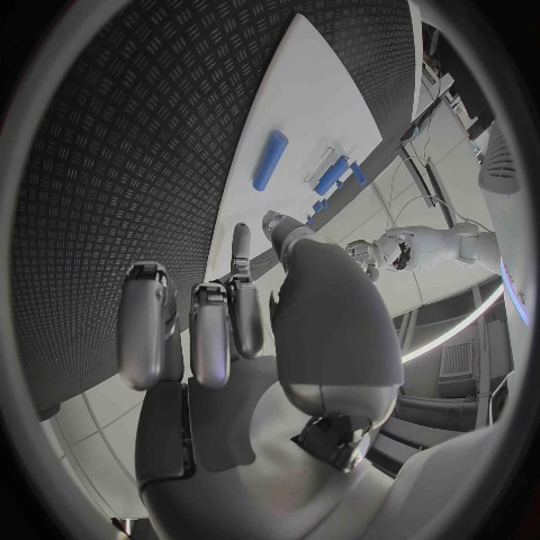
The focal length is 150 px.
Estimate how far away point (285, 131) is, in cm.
11.0
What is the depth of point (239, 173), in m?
0.12
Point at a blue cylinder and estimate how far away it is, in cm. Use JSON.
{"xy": [278, 141], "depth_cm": 10.0}
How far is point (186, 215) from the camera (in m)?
0.13
